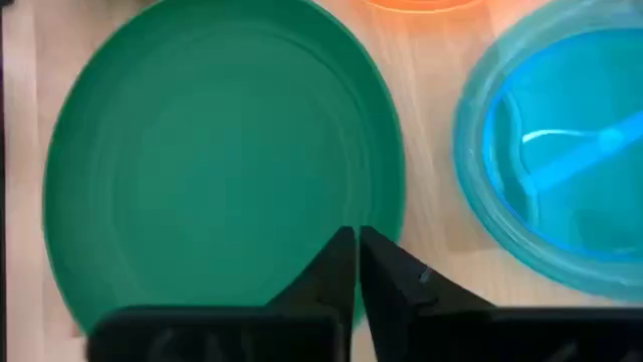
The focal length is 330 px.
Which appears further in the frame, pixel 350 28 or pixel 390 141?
pixel 350 28

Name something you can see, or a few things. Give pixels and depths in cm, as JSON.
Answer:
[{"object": "cyan-blue plate", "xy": [563, 161], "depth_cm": 17.3}]

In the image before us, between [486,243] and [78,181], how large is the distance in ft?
0.905

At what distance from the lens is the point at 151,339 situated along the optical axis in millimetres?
35

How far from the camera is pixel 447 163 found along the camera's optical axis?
190mm

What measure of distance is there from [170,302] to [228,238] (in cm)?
5.6

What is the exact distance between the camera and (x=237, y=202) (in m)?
0.213

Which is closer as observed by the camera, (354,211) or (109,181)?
(354,211)

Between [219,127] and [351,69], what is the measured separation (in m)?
0.095

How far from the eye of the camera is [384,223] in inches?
7.35

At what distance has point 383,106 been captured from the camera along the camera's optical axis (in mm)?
193

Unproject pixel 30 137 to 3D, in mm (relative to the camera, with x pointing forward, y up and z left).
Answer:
(298, 41, 272)

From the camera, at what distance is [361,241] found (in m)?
0.094

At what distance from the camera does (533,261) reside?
17.3 cm

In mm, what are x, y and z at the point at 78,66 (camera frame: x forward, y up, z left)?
(290, 104, 222)

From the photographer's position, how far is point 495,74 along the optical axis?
0.614 ft

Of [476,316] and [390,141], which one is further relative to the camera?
[390,141]

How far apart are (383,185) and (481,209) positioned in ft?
0.186
